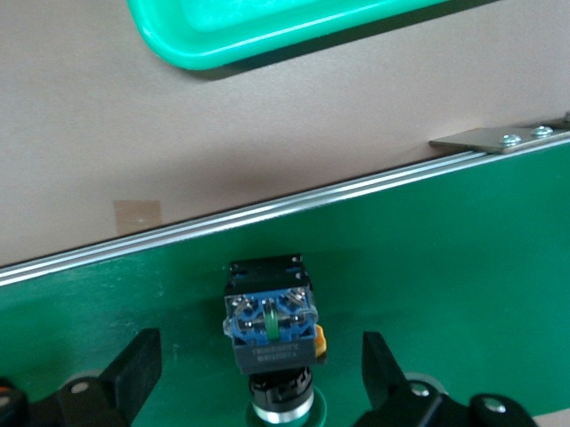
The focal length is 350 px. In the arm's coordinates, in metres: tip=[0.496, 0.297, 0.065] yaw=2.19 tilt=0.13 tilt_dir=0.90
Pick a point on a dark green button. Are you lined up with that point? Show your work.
Dark green button: pixel (272, 334)
Going straight down, the gripper lands at: (264, 340)
Offset right in the image ≈ 0.004 m
Offset up in the image ≈ 0.022 m
Image right, in the arm's axes = (cos(yaw), sin(yaw)) = (cos(2.19), sin(2.19)) = (-0.580, 0.814)
Image up, in the arm's axes = (-sin(yaw), cos(yaw)) = (-0.814, -0.580)
Move = offset right × image right + offset up × image up = 0.004 × (-0.580, 0.814) + 0.022 × (-0.814, -0.580) = (-0.020, -0.010) m
Target = tip + move = (0.496, 0.297) + (-0.020, -0.010) = (0.476, 0.287) m
Length of the move = √((-0.020)² + (-0.010)²) = 0.022 m
Lined up (within 0.02 m)? 0.022 ≥ 0.02, so no
